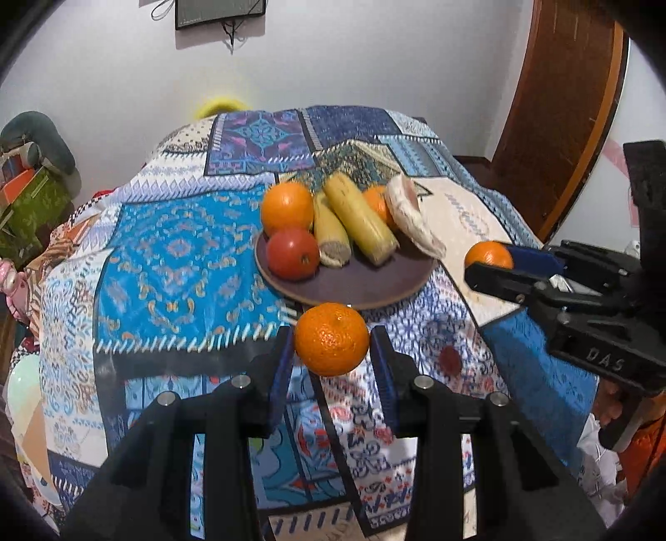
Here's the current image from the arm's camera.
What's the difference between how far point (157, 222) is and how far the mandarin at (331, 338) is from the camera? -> ~16.3 centimeters
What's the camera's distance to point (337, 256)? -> ~25.6 centimeters
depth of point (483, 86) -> ~128.2 centimeters
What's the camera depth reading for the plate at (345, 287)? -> ~24.3 centimeters
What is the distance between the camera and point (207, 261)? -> ~25.1 centimeters
